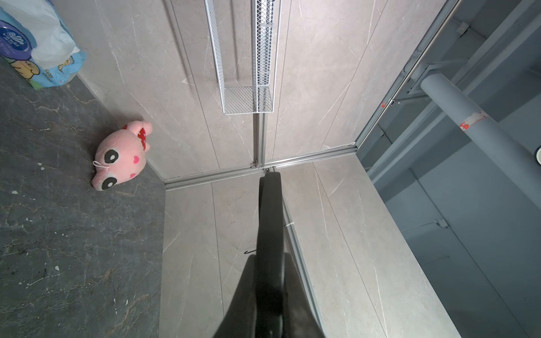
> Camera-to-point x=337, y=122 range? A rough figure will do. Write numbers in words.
Eight hundred twenty-three millimetres.
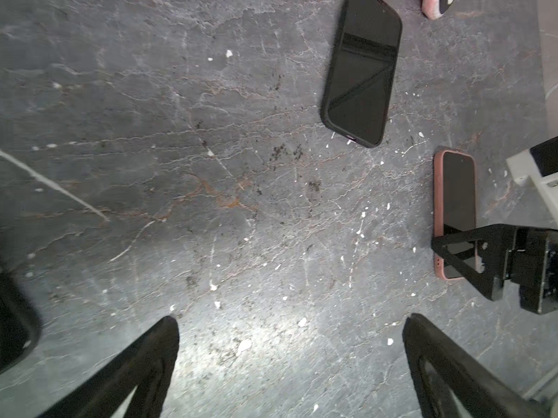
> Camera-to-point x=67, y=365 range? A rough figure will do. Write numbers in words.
One hundred forty-nine millimetres.
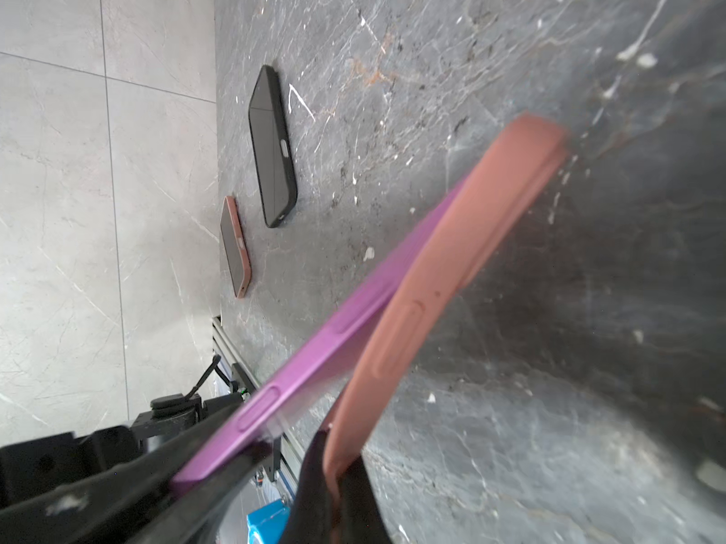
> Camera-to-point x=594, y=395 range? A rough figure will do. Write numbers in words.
One hundred thirteen millimetres.
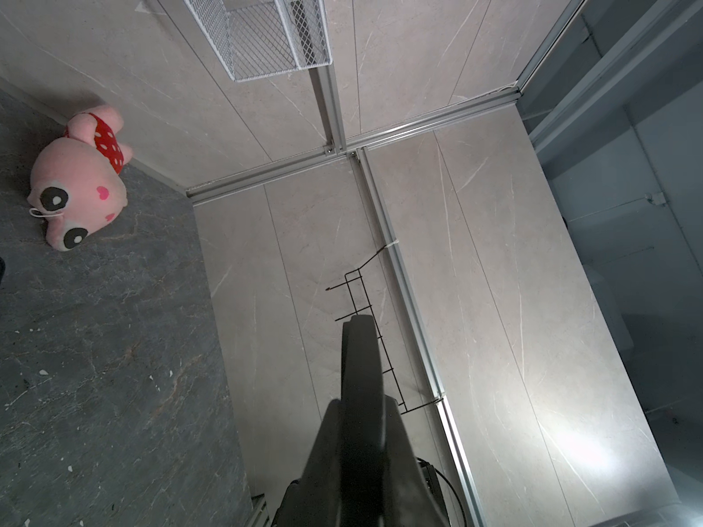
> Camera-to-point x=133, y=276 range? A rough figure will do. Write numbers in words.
Five hundred twenty millimetres.
